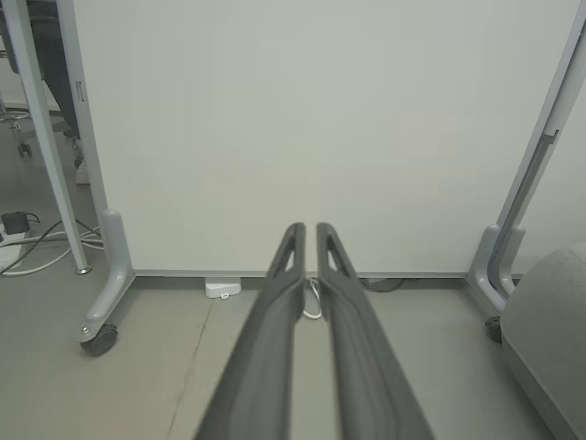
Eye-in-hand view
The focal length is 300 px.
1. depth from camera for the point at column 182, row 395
0.582 m
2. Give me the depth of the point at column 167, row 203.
0.696 m
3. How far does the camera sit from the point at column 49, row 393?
0.572 m
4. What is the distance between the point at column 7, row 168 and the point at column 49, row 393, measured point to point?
1.407 m
